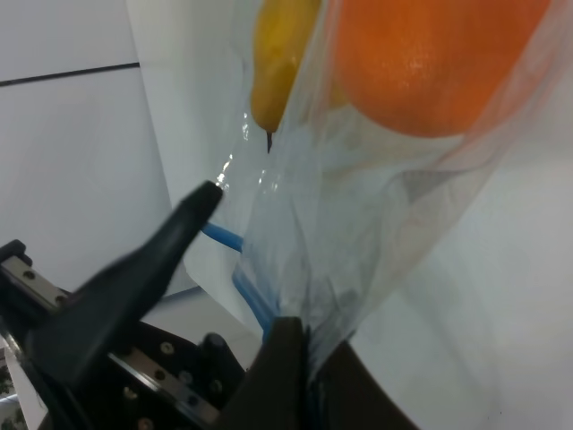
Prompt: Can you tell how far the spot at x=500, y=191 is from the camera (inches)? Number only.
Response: 10.8

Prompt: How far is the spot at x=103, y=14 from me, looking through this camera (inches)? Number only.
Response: 31.0

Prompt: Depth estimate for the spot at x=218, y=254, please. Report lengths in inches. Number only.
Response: 29.9

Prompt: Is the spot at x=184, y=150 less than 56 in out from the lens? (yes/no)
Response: yes

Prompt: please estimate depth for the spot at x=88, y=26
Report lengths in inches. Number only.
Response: 30.8

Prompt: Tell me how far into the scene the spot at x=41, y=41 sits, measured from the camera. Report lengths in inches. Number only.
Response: 29.9

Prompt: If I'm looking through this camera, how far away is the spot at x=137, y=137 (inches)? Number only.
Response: 34.0

